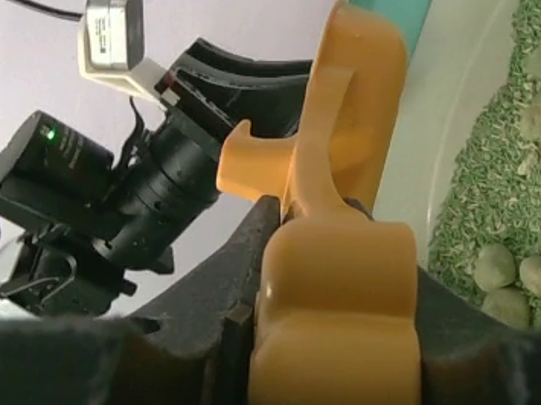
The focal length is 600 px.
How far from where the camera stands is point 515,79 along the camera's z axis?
385 mm

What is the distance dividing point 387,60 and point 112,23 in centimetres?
21.1

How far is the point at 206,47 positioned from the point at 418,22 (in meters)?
0.144

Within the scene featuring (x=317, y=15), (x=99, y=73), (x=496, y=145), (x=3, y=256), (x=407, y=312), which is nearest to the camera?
(x=407, y=312)

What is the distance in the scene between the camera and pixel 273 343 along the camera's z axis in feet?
0.250

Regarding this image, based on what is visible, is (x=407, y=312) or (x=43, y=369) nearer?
(x=43, y=369)

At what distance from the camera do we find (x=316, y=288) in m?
0.081

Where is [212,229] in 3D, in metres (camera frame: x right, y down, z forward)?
(-0.084, 0.037, 0.900)

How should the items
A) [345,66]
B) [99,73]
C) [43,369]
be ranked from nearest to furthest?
1. [43,369]
2. [345,66]
3. [99,73]

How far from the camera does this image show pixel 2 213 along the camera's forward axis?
0.382 m

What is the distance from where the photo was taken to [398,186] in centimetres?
41.6

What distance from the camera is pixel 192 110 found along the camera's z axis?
349mm

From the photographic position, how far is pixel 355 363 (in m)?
0.071

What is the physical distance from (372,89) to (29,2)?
718 mm

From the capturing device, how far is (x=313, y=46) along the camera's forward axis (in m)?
0.862

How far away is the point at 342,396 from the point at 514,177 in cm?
34.2

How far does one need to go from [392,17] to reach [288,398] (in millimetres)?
348

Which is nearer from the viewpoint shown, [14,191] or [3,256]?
[14,191]

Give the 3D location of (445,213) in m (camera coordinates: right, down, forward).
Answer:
(0.123, 0.008, 0.413)

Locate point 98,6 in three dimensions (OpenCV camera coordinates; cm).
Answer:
(-9.8, -11.2, 33.8)

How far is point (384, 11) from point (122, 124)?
548mm

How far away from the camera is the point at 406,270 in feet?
0.264
